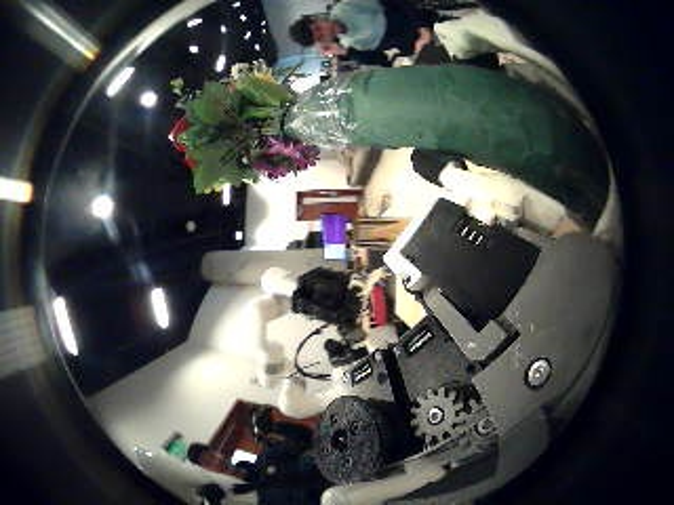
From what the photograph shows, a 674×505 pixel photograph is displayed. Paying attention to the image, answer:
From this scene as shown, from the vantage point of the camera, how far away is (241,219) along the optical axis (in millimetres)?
3921

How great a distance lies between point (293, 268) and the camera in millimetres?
2743

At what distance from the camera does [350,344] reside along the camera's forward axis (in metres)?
0.311

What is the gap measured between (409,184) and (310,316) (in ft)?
2.317

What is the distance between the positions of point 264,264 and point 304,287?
2.660m

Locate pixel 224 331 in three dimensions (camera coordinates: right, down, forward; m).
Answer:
(-1.906, 1.480, 2.306)

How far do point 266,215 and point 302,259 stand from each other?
2026 mm

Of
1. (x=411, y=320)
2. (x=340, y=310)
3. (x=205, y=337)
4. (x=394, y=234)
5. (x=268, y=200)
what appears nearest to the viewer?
(x=340, y=310)

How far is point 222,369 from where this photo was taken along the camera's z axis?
1.801m

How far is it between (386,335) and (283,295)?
2.146 metres

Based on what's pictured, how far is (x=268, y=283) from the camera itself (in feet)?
1.455

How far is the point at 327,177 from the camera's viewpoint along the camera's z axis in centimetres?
382.4

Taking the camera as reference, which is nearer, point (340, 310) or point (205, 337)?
point (340, 310)

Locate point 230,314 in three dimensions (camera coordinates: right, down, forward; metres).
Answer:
(-1.882, 1.237, 2.547)

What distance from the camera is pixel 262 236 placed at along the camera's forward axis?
403.6 centimetres

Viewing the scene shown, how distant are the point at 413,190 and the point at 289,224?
3.653m

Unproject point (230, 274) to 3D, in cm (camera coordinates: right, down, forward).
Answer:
(-194.9, 50.6, 276.2)

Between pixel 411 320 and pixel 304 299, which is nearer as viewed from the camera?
pixel 304 299

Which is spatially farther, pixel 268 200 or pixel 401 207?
pixel 268 200

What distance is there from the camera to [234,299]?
2791 mm

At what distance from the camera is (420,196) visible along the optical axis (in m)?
0.600

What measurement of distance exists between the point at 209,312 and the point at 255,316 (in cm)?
333.2

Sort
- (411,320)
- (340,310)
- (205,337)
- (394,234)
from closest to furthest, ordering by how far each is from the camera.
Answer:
(340,310)
(394,234)
(411,320)
(205,337)
